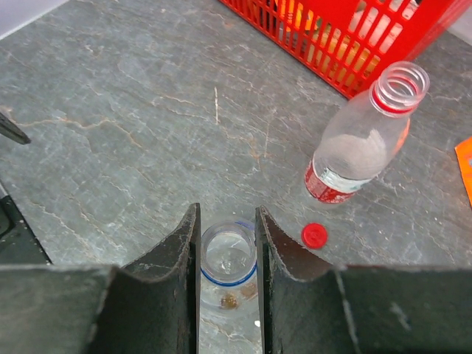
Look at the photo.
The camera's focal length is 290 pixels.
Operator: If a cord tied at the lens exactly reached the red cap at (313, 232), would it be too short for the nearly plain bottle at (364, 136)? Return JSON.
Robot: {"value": "no"}
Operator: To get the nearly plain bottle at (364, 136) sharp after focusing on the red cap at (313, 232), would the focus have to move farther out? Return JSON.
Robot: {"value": "no"}
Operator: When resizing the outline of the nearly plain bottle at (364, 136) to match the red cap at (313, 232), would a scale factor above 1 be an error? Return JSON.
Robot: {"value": "yes"}
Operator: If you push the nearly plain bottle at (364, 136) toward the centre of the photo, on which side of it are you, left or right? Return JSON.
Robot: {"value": "right"}
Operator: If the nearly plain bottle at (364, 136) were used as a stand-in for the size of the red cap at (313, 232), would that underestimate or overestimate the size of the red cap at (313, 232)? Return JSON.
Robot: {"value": "overestimate"}
